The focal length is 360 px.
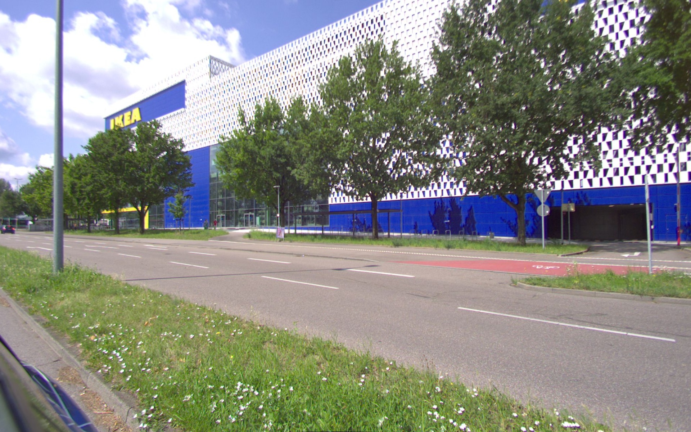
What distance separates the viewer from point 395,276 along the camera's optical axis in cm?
1125

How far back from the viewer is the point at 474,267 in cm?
1408

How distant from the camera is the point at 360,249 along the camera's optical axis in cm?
2230

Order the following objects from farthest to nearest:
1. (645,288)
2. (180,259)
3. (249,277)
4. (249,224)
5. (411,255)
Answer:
(249,224) → (411,255) → (180,259) → (249,277) → (645,288)

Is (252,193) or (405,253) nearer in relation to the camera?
(405,253)

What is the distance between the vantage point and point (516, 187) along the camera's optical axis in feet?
78.5

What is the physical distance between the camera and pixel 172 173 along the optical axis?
51.6 m

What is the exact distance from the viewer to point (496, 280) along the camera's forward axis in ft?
34.6

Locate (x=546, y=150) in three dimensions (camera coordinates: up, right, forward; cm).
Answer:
(373, 1229, 2134)

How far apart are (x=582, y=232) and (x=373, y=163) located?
2754 cm

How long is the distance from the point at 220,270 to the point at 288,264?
130 inches

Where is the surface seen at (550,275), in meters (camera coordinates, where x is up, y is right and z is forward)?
(-1.94, 6.90, 11.77)

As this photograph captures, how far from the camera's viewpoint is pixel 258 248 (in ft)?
80.6

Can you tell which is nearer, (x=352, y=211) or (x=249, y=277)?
(x=249, y=277)

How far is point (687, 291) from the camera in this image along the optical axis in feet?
24.3

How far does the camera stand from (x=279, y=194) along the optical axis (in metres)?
40.0

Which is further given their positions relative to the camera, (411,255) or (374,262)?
(411,255)

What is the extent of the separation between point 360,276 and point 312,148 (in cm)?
1771

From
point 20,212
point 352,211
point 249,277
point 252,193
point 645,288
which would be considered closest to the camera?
point 645,288

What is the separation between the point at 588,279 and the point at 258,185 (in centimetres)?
2826

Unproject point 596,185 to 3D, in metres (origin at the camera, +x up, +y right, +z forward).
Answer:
(2.52, 22.38, 31.38)

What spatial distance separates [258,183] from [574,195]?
2880 centimetres

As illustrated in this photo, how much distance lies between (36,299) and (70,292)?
18.3 inches
